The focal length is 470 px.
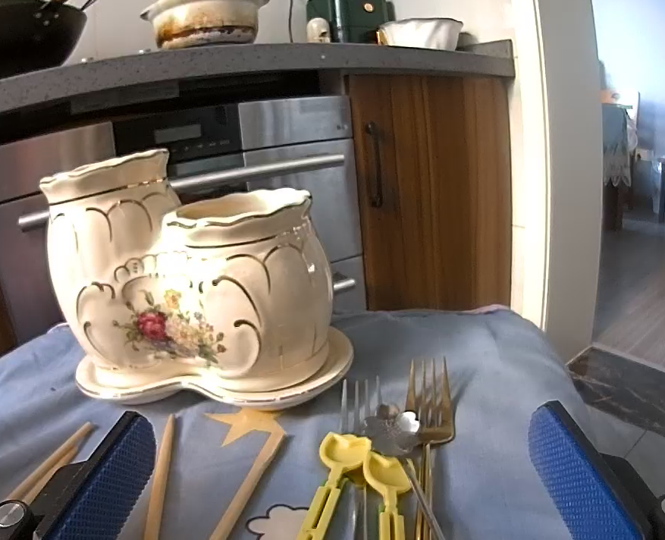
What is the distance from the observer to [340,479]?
0.20 meters

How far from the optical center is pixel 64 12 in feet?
2.02

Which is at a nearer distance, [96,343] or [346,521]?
[346,521]

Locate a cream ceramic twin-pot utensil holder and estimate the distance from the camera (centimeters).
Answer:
(192, 283), 22.5 centimeters

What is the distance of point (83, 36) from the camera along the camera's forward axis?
961 mm

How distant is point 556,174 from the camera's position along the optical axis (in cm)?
94.7

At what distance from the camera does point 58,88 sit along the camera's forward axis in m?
0.49

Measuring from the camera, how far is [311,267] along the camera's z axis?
243mm

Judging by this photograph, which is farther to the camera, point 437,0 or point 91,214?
point 437,0

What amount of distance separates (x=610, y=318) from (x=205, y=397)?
4.907 ft

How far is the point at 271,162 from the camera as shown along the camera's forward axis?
2.216 feet

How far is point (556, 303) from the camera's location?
3.465 feet

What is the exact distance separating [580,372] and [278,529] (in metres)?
1.17

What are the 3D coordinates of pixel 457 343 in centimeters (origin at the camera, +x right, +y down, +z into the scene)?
(8.4, 4.9, 30.3)

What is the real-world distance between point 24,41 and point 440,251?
89.8cm

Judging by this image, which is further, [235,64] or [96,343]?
[235,64]

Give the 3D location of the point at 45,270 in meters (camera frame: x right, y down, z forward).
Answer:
(-0.397, -0.002, 0.557)

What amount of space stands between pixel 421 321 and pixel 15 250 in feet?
1.75
